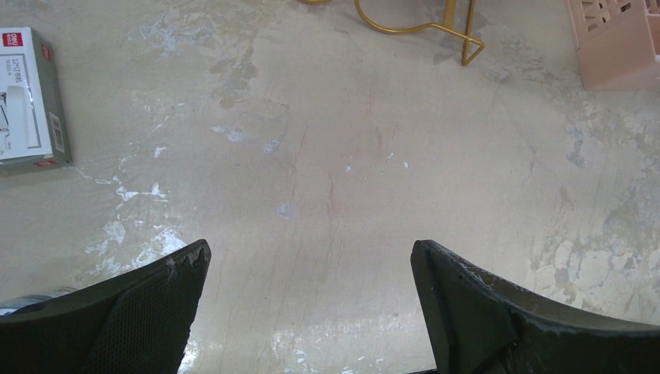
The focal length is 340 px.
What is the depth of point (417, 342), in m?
0.368
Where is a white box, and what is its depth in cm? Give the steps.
Location: (31, 102)
Opposite edges: (36, 32), (36, 164)
Span in the image = 164 - 32 = 132 px
Actual span ≈ 11.2 cm
Depth = focal length × actual span / span in the image = 340 × 11.2 / 132 = 28.8 cm
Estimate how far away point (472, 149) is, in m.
0.421
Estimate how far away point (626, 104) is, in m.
0.513
